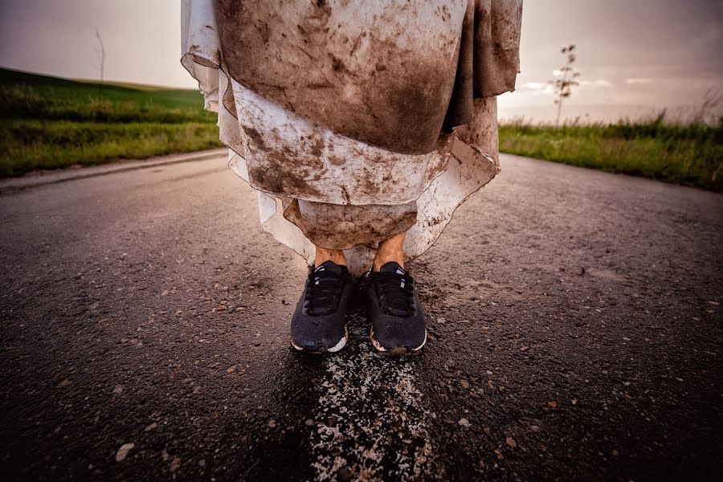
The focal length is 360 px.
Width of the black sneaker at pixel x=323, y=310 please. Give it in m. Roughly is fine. 0.09 meters
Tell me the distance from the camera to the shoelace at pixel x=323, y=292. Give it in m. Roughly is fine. 0.69 meters
